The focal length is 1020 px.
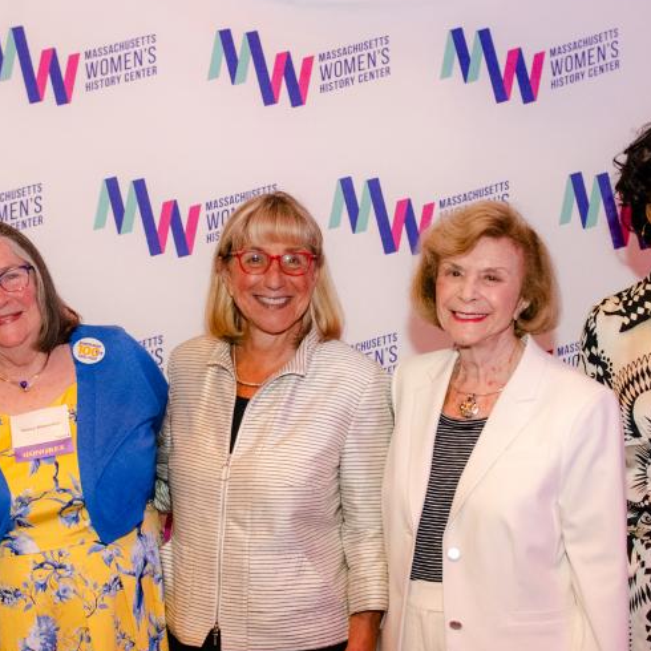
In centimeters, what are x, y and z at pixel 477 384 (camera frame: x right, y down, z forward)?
(31, 12, 212)

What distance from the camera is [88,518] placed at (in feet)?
7.31

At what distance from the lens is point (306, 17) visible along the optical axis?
3.11m

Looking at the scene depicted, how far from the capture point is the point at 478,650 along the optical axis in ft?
6.38

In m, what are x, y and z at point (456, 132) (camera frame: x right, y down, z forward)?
(0.39, -0.57, 3.11)

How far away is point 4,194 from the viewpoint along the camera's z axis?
3.10 metres

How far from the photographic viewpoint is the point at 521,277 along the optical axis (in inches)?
82.7

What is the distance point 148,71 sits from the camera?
10.2 feet

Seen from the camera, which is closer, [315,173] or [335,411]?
[335,411]

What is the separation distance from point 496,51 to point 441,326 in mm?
1288

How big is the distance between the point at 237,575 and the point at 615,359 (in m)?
0.95

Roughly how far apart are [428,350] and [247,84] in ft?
3.17

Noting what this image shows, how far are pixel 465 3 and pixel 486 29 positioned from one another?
3.9 inches

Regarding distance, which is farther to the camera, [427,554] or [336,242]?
[336,242]

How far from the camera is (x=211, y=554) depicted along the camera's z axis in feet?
7.05

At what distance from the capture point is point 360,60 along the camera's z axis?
3103 mm

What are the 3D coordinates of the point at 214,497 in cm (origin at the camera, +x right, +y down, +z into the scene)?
(-24, 37, 216)

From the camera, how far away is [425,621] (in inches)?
79.5

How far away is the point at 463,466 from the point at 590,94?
1.54 metres

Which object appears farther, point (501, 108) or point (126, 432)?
point (501, 108)

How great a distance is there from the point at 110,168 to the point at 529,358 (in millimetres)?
1583
